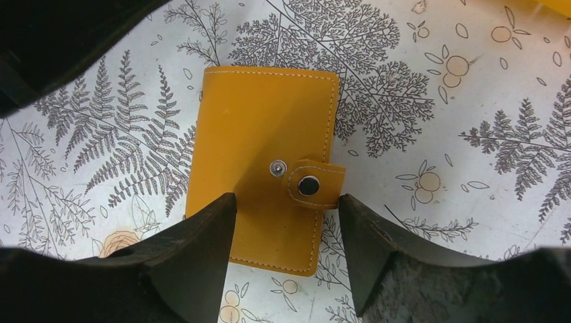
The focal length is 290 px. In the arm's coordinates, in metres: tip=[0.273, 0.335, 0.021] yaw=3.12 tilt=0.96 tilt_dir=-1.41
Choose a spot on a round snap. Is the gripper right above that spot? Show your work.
Round snap: at (308, 186)
Where the gripper would land: (287, 200)
Offset right in the picture ≈ 0.012 m
Offset up in the picture ≈ 0.007 m
Picture right, in the arm's axes = (cos(yaw), sin(yaw)) = (cos(3.12), sin(3.12)) = (-1.000, 0.022)
Picture up, in the arm's axes = (-sin(yaw), cos(yaw)) = (-0.022, -1.000)
Move = offset right × picture right + offset up × picture up = 0.012 × (-1.000, 0.022) + 0.007 × (-0.022, -1.000) = (-0.012, -0.007) m
Goal = tip + move = (0.273, 0.335) + (-0.012, -0.007) = (0.261, 0.328) m
Distance to move = √((-0.012)² + (-0.007)²) = 0.014 m
Lined up (within 0.02 m)? 0.014 < 0.02, so yes
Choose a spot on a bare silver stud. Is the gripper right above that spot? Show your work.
Bare silver stud: at (278, 167)
Where the gripper would land: (287, 200)
Offset right in the picture ≈ -0.004 m
Offset up in the picture ≈ 0.017 m
Picture right, in the arm's axes = (cos(yaw), sin(yaw)) = (cos(3.12), sin(3.12)) = (-1.000, 0.022)
Picture up, in the arm's axes = (-sin(yaw), cos(yaw)) = (-0.022, -1.000)
Move = offset right × picture right + offset up × picture up = -0.004 × (-1.000, 0.022) + 0.017 × (-0.022, -1.000) = (0.004, -0.017) m
Goal = tip + move = (0.273, 0.335) + (0.004, -0.017) = (0.277, 0.318) m
Distance to move = √(0.004² + (-0.017)²) = 0.017 m
Lined up (within 0.02 m)? 0.017 < 0.02, so yes
